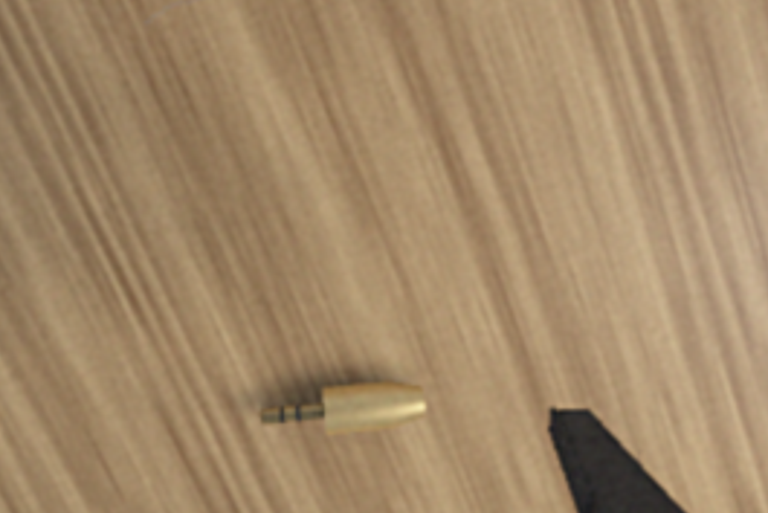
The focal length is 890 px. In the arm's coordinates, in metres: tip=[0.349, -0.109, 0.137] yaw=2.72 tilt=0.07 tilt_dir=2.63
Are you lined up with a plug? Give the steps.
Plug: at (357, 407)
Spot straight below the gripper: (290, 316)
Offset right in the image ≈ 0.014 m
Offset up in the image ≈ -0.018 m
Image right, in the arm's axes = (cos(yaw), sin(yaw)) = (cos(2.72), sin(2.72)) = (-0.912, 0.409)
Image up, in the arm's axes = (-sin(yaw), cos(yaw)) = (-0.409, -0.912)
Move = offset right · image right + offset up · image up = 0.014 · (-0.912, 0.409) + (-0.018) · (-0.409, -0.912) = (-0.005, 0.022) m
Target = tip + move = (0.349, -0.109) + (-0.005, 0.022) = (0.344, -0.087) m
Length of the move = √((-0.005)² + 0.022²) = 0.023 m
Lined up (within 0.02 m)? 0.023 ≥ 0.02, so no
